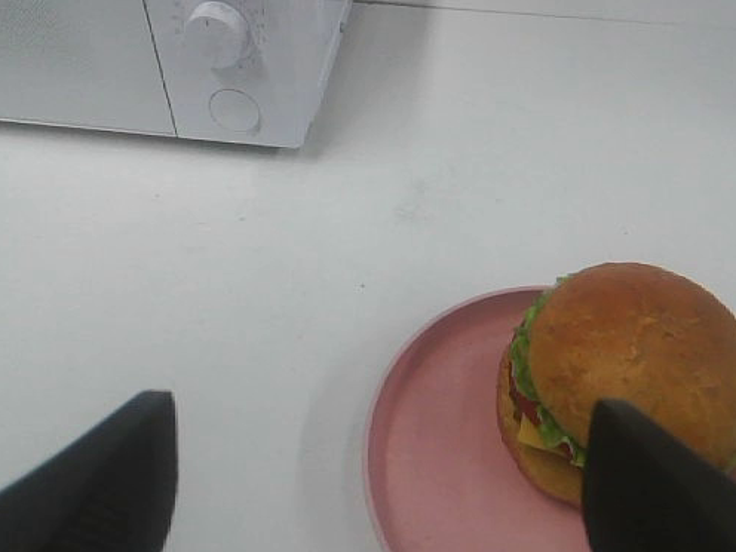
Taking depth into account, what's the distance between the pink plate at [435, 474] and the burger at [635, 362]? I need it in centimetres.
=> Around 12.1 cm.
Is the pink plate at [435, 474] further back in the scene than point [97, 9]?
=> No
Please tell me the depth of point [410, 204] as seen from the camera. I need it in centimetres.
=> 51.5 cm, roughly.
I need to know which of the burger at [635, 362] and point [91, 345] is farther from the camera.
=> Looks like point [91, 345].
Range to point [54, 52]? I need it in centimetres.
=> Depth: 50.2 cm.
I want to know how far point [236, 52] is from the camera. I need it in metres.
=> Close to 0.461 m.
